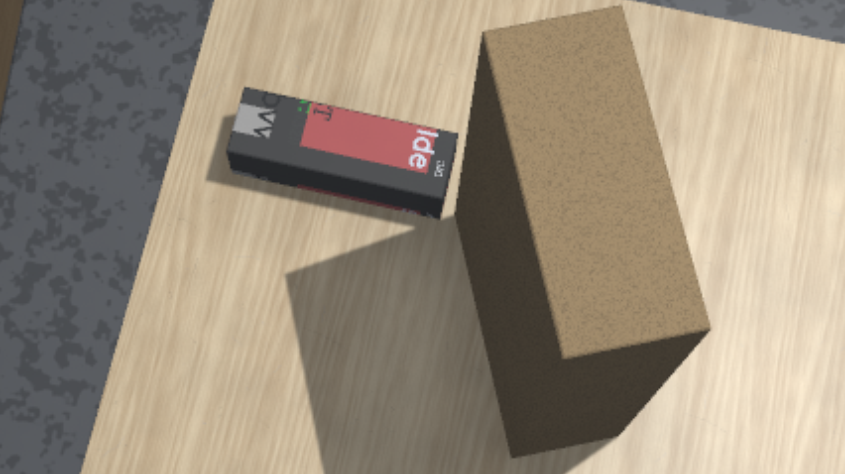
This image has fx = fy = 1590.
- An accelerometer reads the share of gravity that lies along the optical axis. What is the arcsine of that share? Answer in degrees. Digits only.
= 73
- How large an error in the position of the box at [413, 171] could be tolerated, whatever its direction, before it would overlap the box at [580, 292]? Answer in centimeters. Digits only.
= 0.6
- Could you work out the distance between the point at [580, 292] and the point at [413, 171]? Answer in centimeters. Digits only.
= 23.2
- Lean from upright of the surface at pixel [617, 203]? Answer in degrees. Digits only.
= 90
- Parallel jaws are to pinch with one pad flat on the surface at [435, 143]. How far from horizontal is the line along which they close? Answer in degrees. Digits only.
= 90
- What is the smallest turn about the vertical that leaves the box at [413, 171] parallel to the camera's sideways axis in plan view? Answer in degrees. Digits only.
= 13
